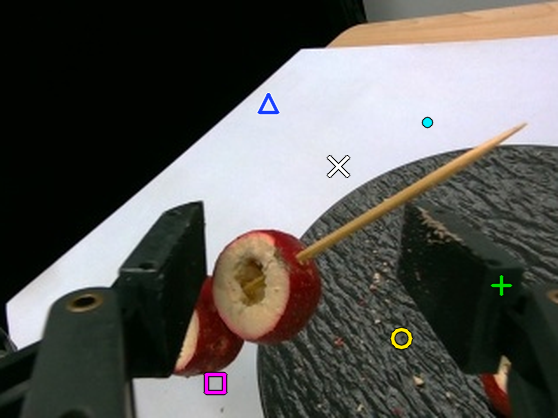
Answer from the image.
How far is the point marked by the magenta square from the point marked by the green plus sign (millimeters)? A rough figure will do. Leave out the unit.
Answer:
203
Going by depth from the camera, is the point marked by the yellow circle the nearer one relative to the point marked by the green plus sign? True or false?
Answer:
False.
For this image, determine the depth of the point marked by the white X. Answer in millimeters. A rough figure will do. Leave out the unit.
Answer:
318
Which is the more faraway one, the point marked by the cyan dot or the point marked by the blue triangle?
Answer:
point marked by the blue triangle
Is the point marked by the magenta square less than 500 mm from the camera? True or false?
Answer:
True.
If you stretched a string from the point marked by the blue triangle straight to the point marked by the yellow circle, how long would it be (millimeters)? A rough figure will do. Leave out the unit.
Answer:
362
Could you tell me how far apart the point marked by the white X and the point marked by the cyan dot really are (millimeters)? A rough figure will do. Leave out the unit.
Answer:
77
